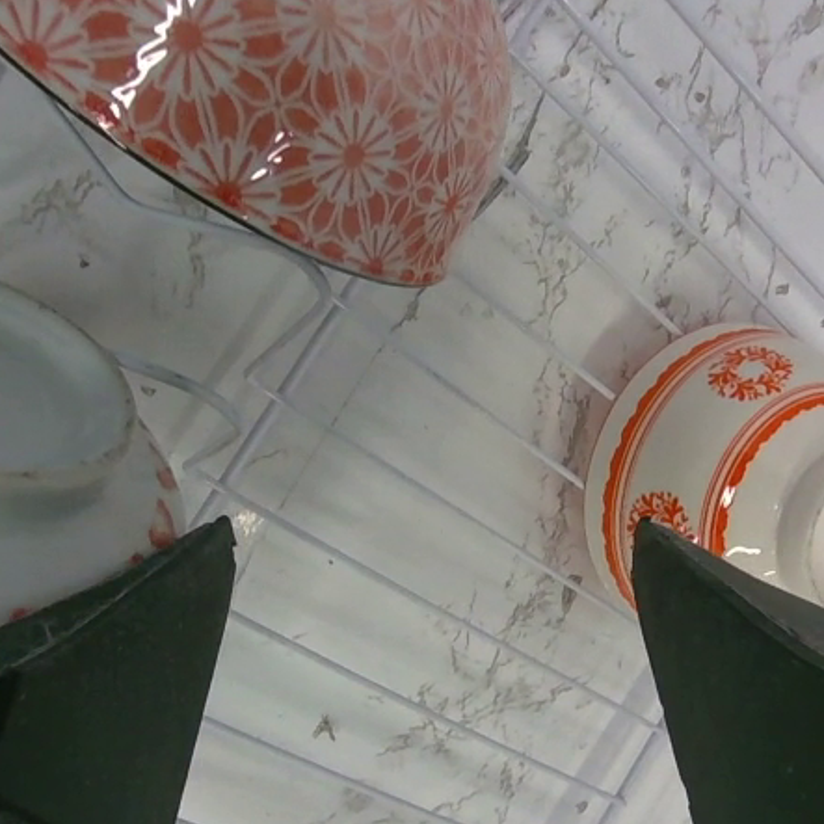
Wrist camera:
If this photo were rotated a quarter turn clockwise, which part would the red-and-white patterned bowl near column 741, row 441 end up in, top or bottom?
Bottom.

Someone sees this photo directly on a screen. Which half, left or right, should they look at to find the red-and-white patterned bowl near column 741, row 441?
Right.

